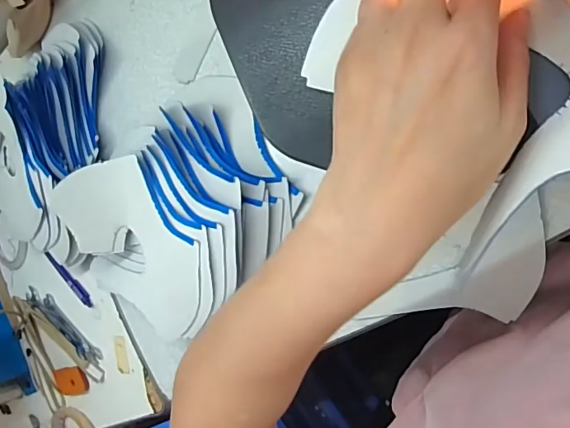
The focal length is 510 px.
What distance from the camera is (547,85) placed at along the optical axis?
19.6cm

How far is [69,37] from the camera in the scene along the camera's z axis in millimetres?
536

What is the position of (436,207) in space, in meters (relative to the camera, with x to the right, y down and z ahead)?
(0.057, -0.002, 0.185)

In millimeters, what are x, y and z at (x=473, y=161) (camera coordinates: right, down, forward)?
(70, -19, 179)

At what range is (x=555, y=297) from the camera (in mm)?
392

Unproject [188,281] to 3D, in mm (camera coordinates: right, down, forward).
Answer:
(-89, 61, 454)

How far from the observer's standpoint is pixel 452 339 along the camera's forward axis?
1.393 feet

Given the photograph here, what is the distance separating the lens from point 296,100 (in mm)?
251

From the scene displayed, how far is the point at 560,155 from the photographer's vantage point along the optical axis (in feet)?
0.598

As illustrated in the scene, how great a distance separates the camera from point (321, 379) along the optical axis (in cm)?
80.1

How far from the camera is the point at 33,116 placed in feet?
1.667

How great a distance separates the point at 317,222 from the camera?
205 mm
